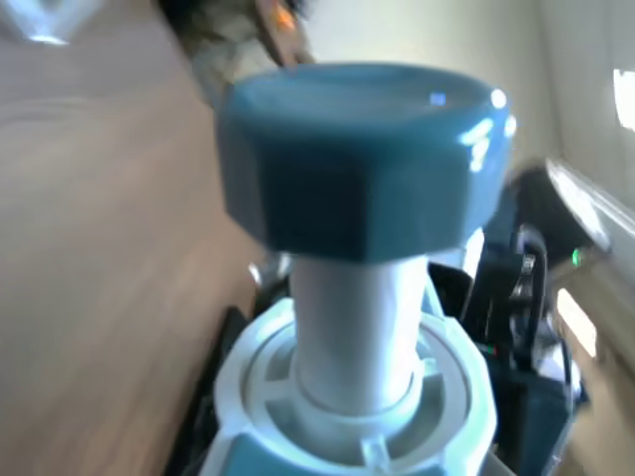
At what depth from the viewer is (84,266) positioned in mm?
417

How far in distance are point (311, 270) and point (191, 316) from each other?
532mm

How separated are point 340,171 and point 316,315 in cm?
2.6

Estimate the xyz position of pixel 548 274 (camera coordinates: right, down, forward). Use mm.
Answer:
(132, 21, 240)

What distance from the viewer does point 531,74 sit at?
332.2cm

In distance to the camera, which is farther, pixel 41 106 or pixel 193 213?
pixel 193 213

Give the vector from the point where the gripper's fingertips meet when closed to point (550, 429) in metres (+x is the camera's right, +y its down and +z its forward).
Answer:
(0.095, 0.045, 0.080)

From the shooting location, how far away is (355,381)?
0.070 m

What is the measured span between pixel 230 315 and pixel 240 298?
6.2 cm

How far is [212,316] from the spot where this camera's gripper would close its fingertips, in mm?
545

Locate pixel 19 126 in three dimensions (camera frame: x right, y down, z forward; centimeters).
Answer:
(-27.2, -10.2, 39.8)

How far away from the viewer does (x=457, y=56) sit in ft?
10.298

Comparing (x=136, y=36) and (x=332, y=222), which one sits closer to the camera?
(x=332, y=222)

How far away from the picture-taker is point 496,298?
0.842 feet

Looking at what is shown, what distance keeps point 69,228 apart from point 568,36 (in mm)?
3646

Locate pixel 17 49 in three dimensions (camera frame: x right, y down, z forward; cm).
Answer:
(-29.4, -18.5, 42.7)

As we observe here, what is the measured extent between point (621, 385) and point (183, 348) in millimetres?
3695

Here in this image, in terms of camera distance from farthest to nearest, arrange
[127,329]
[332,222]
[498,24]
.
[498,24] > [127,329] > [332,222]

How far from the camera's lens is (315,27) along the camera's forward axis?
2.808 m

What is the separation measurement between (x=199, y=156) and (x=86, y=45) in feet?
0.817

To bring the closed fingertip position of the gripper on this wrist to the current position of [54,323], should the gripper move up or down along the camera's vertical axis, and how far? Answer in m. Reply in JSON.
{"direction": "down", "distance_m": 0.036}

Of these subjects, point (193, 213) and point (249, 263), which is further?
point (249, 263)

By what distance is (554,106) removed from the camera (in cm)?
346.6

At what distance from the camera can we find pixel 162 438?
1.438 ft

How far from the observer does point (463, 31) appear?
3072mm

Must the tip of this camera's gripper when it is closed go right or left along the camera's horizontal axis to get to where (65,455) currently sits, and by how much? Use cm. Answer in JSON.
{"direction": "left", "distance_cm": 19.7}

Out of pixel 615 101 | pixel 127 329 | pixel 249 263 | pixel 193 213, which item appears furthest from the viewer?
pixel 615 101
